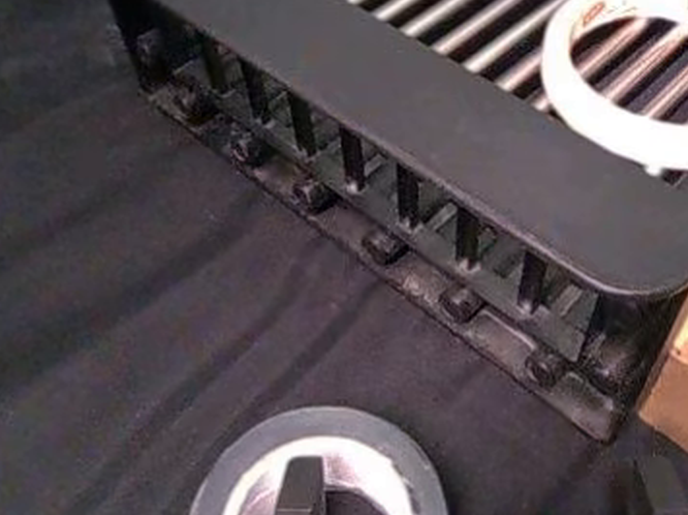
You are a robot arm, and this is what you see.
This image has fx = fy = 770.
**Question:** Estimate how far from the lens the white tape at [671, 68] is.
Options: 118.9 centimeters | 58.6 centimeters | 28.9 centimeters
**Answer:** 28.9 centimeters

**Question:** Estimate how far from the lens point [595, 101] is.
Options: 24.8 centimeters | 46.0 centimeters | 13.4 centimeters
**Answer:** 24.8 centimeters

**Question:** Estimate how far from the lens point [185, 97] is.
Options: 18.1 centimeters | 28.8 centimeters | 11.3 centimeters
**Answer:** 28.8 centimeters

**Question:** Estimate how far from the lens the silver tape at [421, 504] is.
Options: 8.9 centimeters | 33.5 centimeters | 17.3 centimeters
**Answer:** 17.3 centimeters

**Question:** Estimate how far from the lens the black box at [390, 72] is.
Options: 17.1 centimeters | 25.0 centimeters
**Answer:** 17.1 centimeters

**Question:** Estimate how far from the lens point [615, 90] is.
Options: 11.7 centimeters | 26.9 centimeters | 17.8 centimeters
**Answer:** 26.9 centimeters

